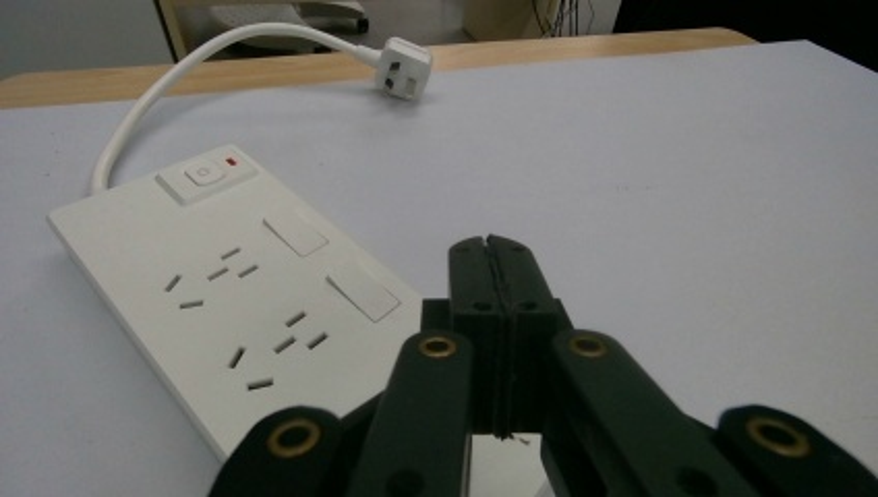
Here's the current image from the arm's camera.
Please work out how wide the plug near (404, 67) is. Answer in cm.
3.4 cm

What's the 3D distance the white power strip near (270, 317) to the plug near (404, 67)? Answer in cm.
21.2 cm

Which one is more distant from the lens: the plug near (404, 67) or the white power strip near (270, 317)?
The plug

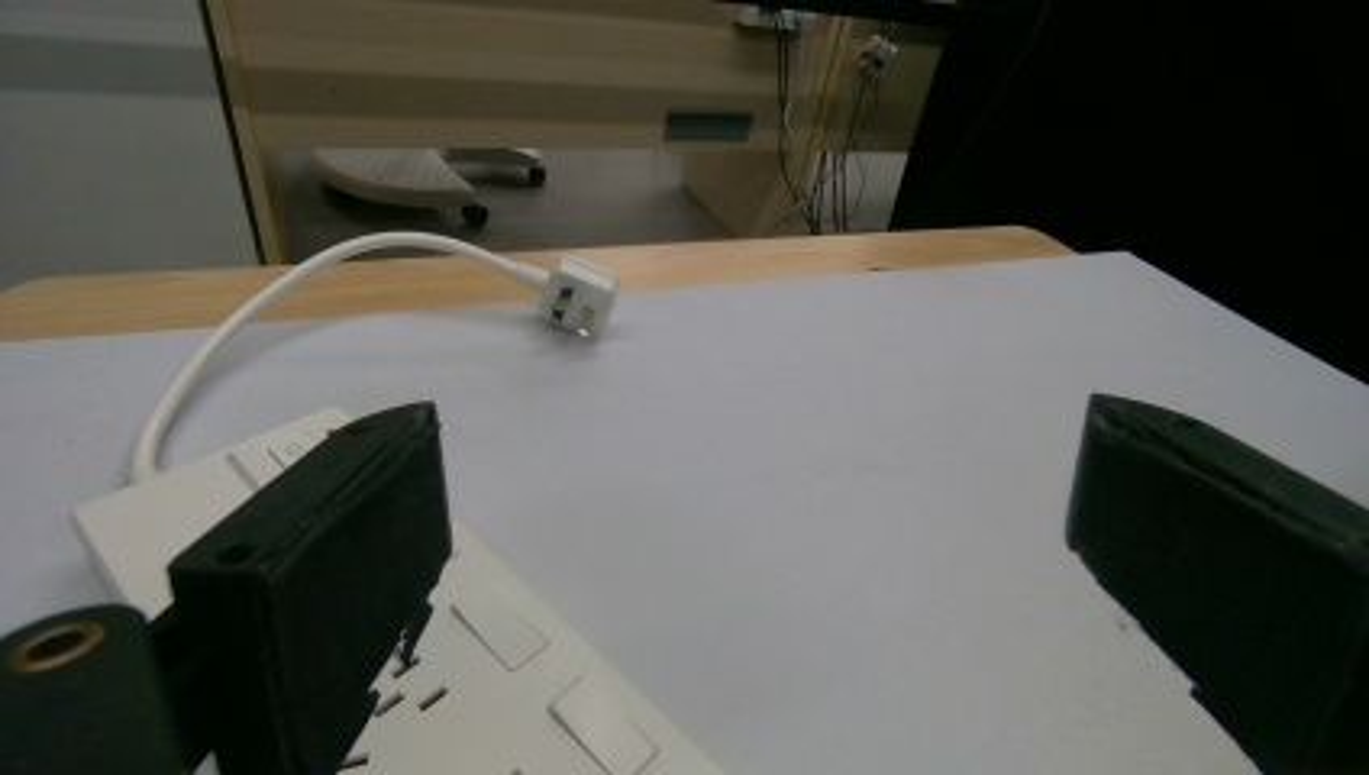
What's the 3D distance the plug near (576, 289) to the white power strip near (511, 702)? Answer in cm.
21.7 cm

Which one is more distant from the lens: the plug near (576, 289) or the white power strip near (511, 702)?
The plug

